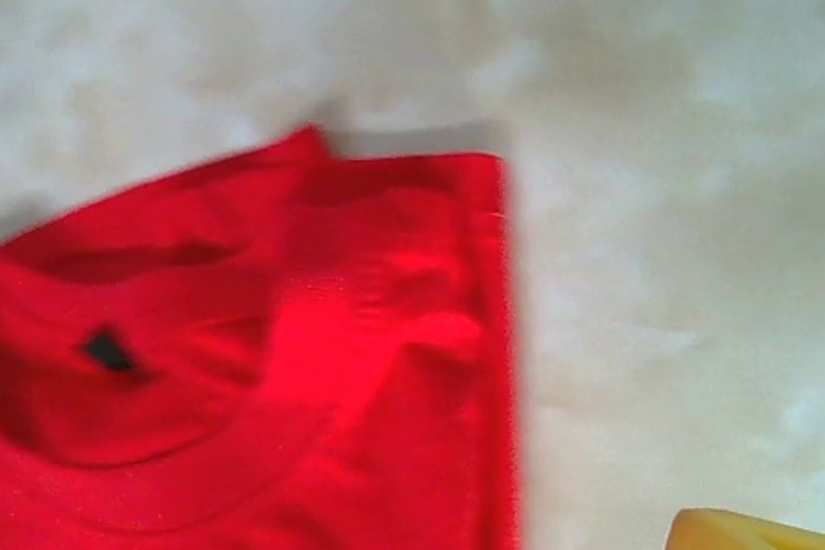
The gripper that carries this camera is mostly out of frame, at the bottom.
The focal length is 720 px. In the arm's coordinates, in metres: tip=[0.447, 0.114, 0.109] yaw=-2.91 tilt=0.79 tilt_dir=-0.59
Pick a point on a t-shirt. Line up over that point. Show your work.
T-shirt: pixel (204, 414)
Where the gripper would land: (518, 463)
Offset right in the image ~ -0.078 m
Offset up in the image ~ 0.008 m
Image right, in the arm's axes = (cos(yaw), sin(yaw)) = (cos(-2.91), sin(-2.91)) = (-0.973, -0.230)
Image up, in the arm's axes = (-sin(yaw), cos(yaw)) = (0.230, -0.973)
Move = offset right * image right + offset up * image up = -0.078 * (-0.973, -0.230) + 0.008 * (0.230, -0.973) = (0.078, 0.010) m
Goal = tip + move = (0.447, 0.114) + (0.078, 0.010) = (0.525, 0.124) m
Distance to move = sqrt(0.078**2 + 0.010**2) = 0.079 m
Lined up before moving (within 0.02 m)? 0.079 >= 0.02, so no
